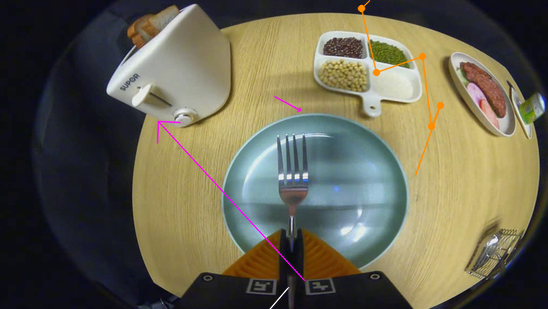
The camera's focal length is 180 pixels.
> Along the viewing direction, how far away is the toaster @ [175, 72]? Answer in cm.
15.8
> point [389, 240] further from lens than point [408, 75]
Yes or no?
no
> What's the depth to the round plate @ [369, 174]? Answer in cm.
17.7
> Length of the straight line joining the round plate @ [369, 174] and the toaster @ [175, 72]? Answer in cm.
25.3
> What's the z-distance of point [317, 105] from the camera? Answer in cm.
22.8
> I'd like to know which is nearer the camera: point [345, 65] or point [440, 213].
point [440, 213]
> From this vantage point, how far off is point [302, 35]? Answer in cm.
27.2
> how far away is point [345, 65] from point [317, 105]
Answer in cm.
8.4
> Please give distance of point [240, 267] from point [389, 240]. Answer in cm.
15.5
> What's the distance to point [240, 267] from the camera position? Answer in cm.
8.1
